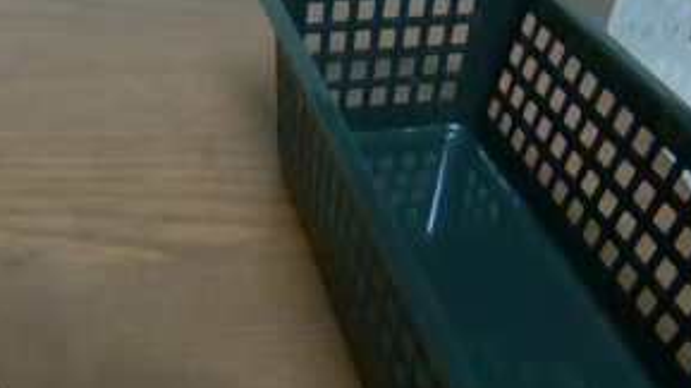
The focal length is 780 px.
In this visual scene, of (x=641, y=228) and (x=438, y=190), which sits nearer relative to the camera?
(x=641, y=228)

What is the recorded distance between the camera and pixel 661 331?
31.1 centimetres

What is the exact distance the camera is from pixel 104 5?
1.532 feet

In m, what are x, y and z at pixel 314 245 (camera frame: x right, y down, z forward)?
(-0.014, 0.022, 0.330)

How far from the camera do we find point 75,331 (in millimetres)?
282

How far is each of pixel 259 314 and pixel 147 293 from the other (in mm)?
45

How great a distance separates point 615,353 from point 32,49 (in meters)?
0.33

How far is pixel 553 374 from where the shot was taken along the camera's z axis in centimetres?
30.5

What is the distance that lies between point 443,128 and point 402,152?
0.03 meters

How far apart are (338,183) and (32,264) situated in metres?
0.13

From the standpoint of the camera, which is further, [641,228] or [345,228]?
[641,228]

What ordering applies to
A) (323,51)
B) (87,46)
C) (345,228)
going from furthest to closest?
(87,46) → (323,51) → (345,228)

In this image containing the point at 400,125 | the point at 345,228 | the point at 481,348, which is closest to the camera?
the point at 345,228

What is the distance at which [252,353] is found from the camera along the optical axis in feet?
0.95

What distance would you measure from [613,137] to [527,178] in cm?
5.7

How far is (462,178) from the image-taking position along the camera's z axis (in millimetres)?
383

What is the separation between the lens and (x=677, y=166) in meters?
0.30

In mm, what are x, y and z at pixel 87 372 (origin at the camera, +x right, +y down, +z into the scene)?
(-93, 65, 270)

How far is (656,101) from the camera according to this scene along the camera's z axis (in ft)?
1.00

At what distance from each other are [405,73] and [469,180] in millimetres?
59

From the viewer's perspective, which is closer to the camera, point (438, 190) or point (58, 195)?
point (58, 195)

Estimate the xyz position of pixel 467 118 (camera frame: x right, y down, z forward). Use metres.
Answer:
(0.058, -0.038, 0.408)

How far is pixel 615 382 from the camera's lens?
0.31 meters
